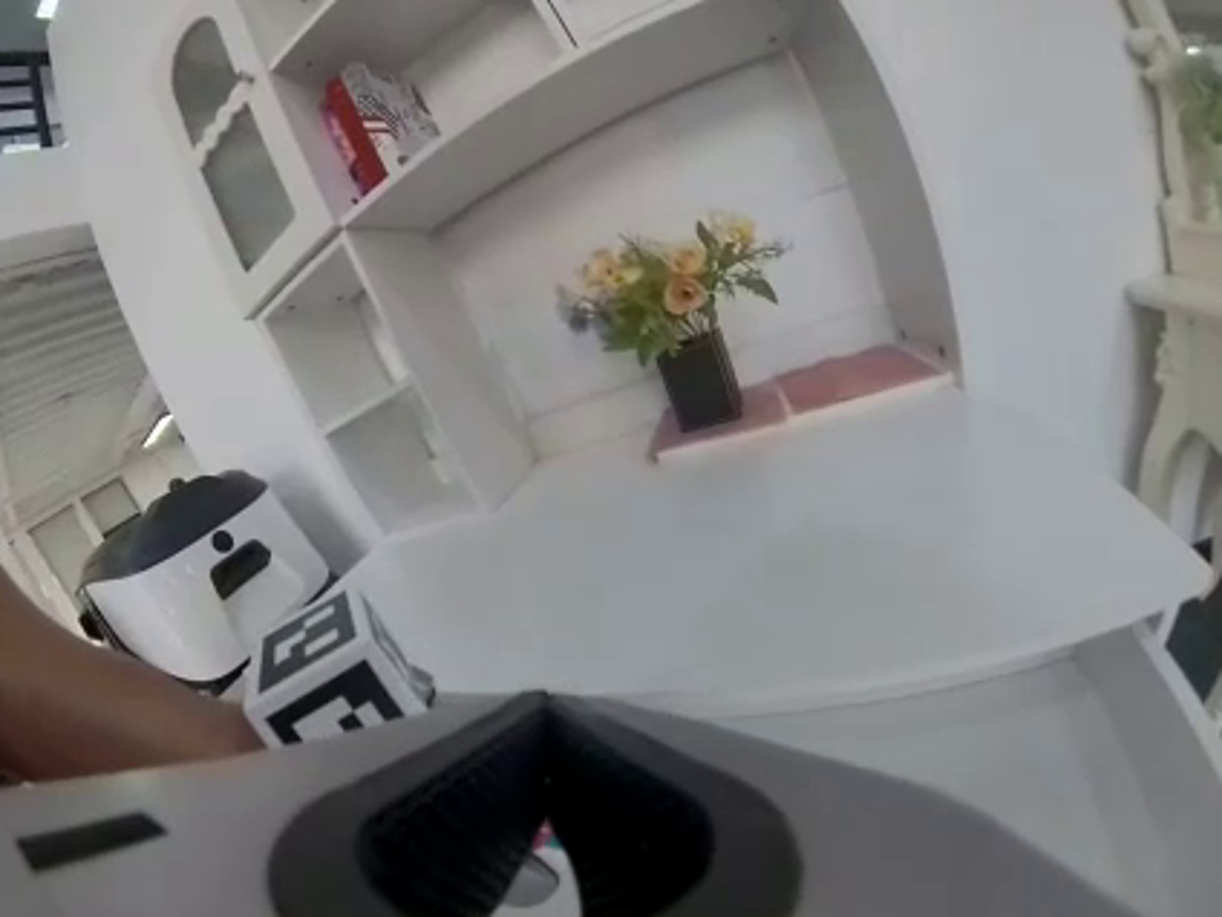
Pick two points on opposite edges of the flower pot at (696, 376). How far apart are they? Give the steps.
Real size ≈ 9.9 cm
Edges: (666, 395), (734, 370)
Size in the image = √((734 - 666)² + (395 - 370)²) = 72 px
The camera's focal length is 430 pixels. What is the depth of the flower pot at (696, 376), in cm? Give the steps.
Distance = focal length · real size / size in the image = 430 · 9.9 / 72 = 59.1 cm
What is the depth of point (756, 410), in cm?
58.6
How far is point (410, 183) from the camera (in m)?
0.520
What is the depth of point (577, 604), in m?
0.418
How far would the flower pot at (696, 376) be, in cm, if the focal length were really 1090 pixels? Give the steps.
Distance = focal length · real size / size in the image = 1090 · 9.9 / 72 = 149.9 cm
